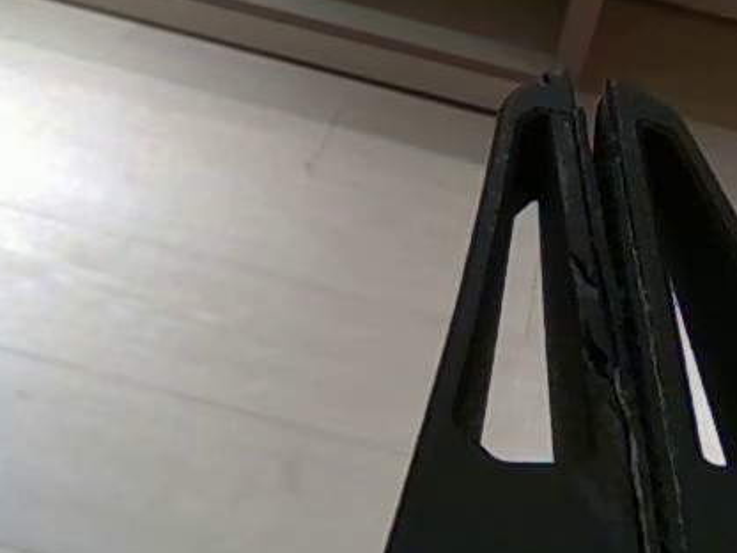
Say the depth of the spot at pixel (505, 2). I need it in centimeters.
167.0
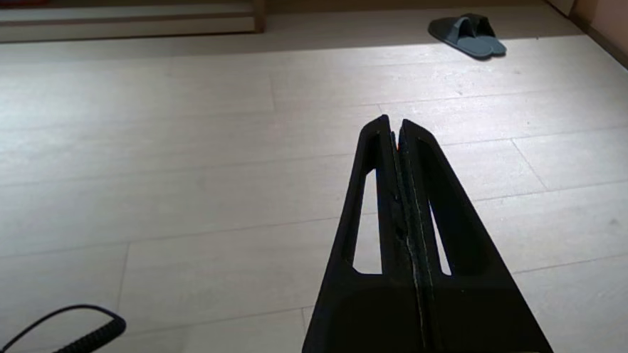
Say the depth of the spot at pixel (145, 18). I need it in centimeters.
146.9
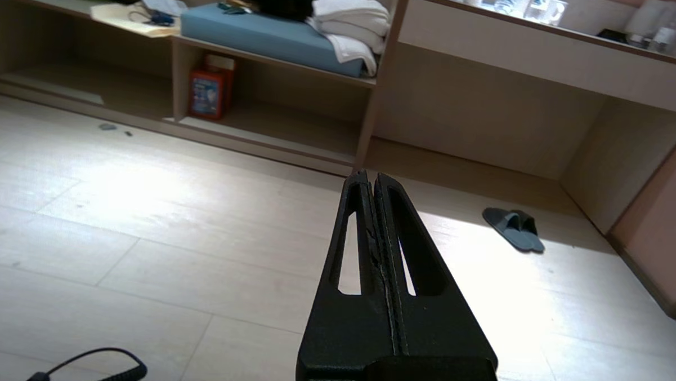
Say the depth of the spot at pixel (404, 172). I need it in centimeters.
177.7
